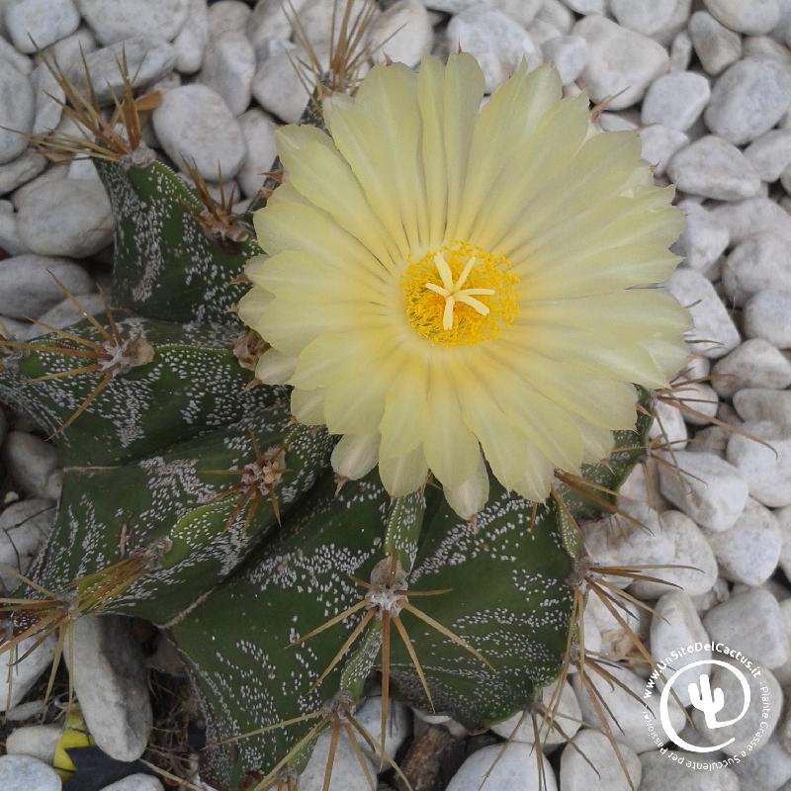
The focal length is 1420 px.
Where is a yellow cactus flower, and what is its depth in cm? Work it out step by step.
Position in the image: (465, 279)
Opposite edges: (338, 97), (587, 457)
Size in pixels = sqrt((587 - 338)**2 + (457 - 97)**2) = 438 px
True size ~ 7.3 cm
Depth = focal length * true size / size in pixels = 1420 * 7.3 / 438 = 23.7 cm
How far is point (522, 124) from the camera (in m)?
0.238
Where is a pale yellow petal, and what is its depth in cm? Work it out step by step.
Position in the image: (433, 146)
Opposite edges: (429, 55), (437, 245)
Size in pixels = sqrt((437 - 429)**2 + (245 - 55)**2) = 190 px
True size ~ 3.2 cm
Depth = focal length * true size / size in pixels = 1420 * 3.2 / 190 = 23.9 cm
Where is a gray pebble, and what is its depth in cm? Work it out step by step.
Position in the image: (111, 684)
Opposite edges: (92, 615), (130, 760)
Size in pixels = sqrt((130 - 92)**2 + (760 - 615)**2) = 150 px
True size ~ 3.2 cm
Depth = focal length * true size / size in pixels = 1420 * 3.2 / 150 = 30.3 cm
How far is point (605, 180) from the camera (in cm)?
23.8
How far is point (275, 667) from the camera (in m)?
0.264
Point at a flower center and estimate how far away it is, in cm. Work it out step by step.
Position in the image: (460, 295)
Opposite edges: (404, 296), (516, 293)
Size in pixels = sqrt((516 - 404)**2 + (296 - 293)**2) = 112 px
True size ~ 2.0 cm
Depth = focal length * true size / size in pixels = 1420 * 2.0 / 112 = 25.4 cm
